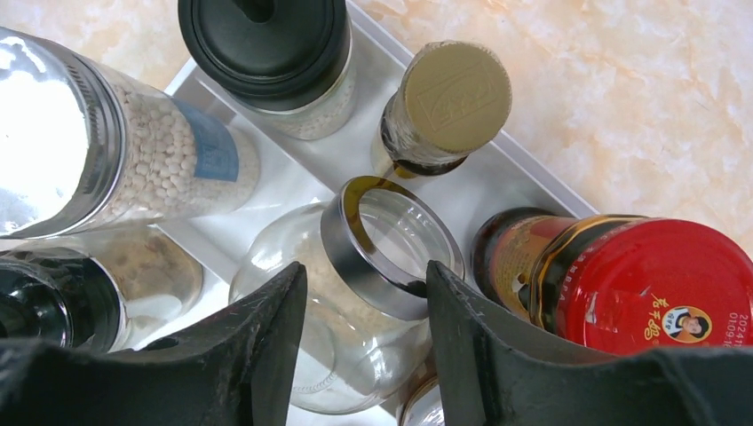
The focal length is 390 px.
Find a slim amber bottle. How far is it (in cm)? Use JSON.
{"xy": [455, 96], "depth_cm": 9.8}
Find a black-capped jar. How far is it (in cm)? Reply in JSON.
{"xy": [264, 40], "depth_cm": 13.9}
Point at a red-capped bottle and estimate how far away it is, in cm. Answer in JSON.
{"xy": [661, 284], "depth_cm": 11.9}
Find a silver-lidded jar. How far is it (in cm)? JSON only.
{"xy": [160, 151], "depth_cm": 13.6}
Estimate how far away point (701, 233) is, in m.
0.120
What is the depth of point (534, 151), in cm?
25.6
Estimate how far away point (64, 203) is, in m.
0.101
